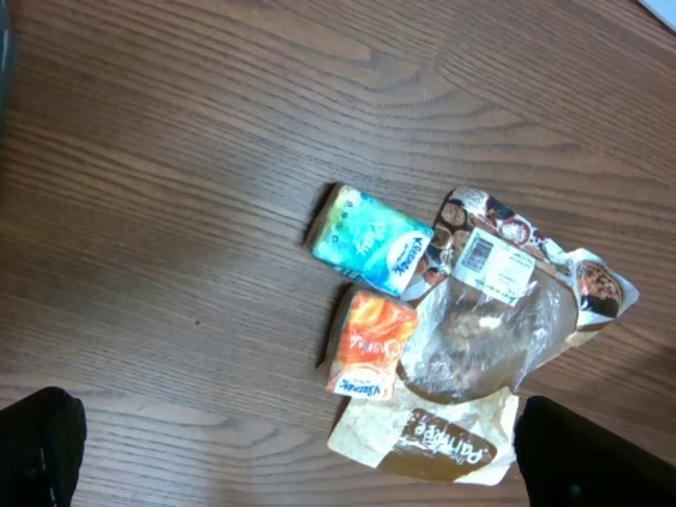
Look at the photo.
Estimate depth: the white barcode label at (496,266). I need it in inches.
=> 12.8 inches
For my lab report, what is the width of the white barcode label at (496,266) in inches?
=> 1.9 inches
